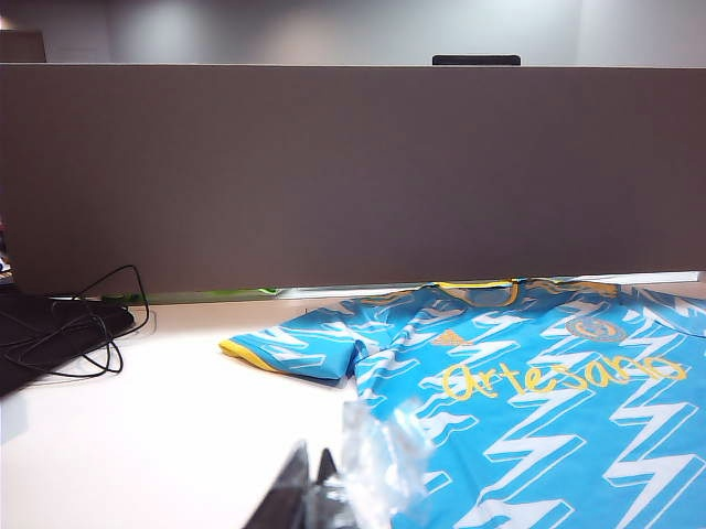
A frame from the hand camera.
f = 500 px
<question>The spot at pixel (519, 370) from the bench seen at (167, 441), distance? Answer in a sentence.</question>
<answer>The segment joining the spot at pixel (519, 370) and the bench seen at (167, 441) has a length of 36.3 centimetres.</answer>
<question>Need depth of the bench seen at (167, 441) from the camera. Answer in a sentence.</question>
<answer>The camera is separated from the bench seen at (167, 441) by 44.2 centimetres.</answer>
<question>I need the depth offset of the spot at pixel (583, 212) relative to the spot at pixel (309, 334), please. Answer in a sentence.</question>
<answer>The distance from the camera to the spot at pixel (583, 212) exceeds that to the spot at pixel (309, 334) by 14.0 centimetres.</answer>
<question>What's farther from the viewpoint: the spot at pixel (332, 398) or the spot at pixel (237, 157)? Answer in a sentence.</question>
<answer>Between the spot at pixel (332, 398) and the spot at pixel (237, 157), the one lying at greater depth is the spot at pixel (237, 157).</answer>
<question>Measure how much further back the spot at pixel (309, 294) is relative to the spot at pixel (17, 449). Answer in a sentence.</question>
<answer>Taking the spot at pixel (17, 449) as the reference, the spot at pixel (309, 294) is farther away by 37.1 centimetres.</answer>
<question>What's the depth of the spot at pixel (519, 370) in this frame? Answer in a sentence.</question>
<answer>The scene depth at the spot at pixel (519, 370) is 55.2 centimetres.</answer>
